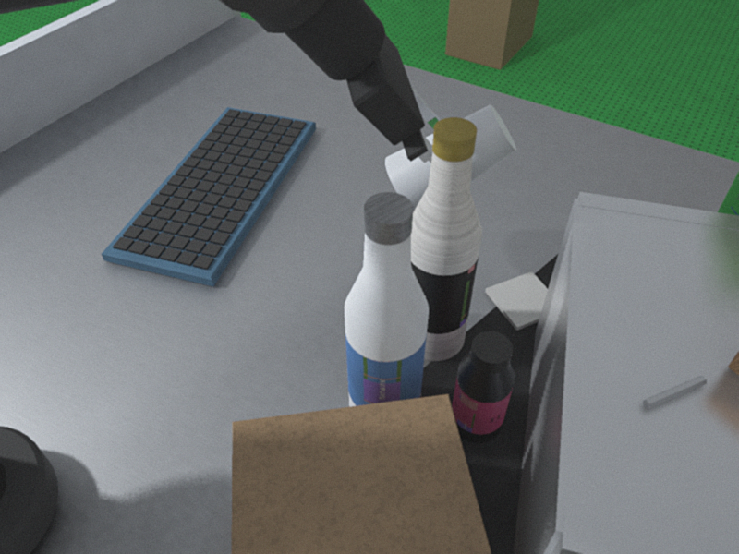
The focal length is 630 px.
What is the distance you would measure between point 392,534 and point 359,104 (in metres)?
0.29

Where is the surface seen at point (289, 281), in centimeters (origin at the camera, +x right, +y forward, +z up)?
(-8.3, 65.9, -0.4)

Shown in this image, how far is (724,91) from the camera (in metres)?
2.07

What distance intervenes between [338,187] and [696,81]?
1843mm

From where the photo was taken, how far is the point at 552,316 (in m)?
0.49

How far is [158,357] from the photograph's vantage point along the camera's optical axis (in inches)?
23.31

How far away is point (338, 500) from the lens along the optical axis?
15.58 inches

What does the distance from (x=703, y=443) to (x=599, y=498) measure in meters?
0.07

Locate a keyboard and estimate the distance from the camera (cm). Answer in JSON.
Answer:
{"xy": [212, 197], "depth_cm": 72.8}

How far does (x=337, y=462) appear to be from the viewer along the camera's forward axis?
414 mm

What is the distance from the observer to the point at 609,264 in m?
0.44

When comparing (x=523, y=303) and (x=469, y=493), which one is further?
(x=523, y=303)

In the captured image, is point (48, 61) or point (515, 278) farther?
point (48, 61)

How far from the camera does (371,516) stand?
0.39 m

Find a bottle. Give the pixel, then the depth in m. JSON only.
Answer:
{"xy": [386, 309], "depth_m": 0.418}

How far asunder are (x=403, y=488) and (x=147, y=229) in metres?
0.43

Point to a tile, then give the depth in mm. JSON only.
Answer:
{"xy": [519, 299], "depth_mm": 632}

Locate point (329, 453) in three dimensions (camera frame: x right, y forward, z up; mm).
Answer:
(-27, 418, -117)

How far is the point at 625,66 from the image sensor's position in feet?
7.19

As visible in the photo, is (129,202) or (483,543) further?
(129,202)
